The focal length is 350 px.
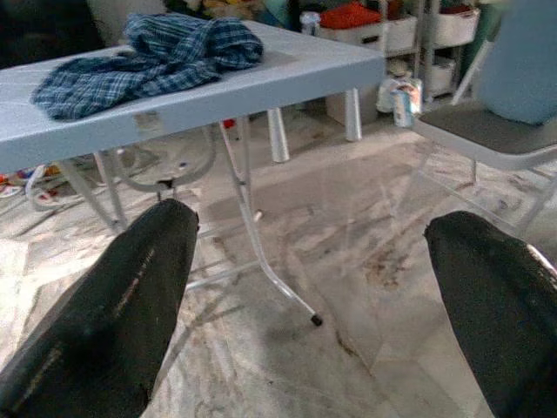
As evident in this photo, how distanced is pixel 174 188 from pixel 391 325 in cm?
70.8

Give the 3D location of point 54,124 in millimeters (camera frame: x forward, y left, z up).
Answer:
(437, 276, 102)

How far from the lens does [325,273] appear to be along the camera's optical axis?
3.769ft

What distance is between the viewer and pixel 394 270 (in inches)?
44.29

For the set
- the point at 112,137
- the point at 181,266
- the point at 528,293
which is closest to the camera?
the point at 528,293

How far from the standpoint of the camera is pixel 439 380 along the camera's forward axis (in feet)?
2.77

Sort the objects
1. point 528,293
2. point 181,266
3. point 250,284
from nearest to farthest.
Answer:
point 528,293 → point 181,266 → point 250,284

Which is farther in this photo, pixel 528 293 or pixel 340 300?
pixel 340 300

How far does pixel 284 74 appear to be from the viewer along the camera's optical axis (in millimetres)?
506

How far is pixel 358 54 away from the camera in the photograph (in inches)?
21.91

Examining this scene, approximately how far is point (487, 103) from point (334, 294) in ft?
2.42

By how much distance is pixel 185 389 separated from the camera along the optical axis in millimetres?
896

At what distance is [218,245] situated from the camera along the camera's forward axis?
1335mm

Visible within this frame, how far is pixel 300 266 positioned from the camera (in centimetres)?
118.8

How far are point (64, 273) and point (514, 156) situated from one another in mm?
1489

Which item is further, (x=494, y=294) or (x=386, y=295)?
(x=386, y=295)

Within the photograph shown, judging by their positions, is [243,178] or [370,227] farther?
[370,227]

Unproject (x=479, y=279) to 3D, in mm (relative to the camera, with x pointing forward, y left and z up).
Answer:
(77, -44, -16)

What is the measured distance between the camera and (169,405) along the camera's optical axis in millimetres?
871

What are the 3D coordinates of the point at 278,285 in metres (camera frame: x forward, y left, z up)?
(1.046, -0.002, -0.231)

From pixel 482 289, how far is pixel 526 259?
1.1 centimetres

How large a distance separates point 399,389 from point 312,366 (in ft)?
0.70

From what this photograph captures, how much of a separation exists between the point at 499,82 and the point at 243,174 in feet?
2.58
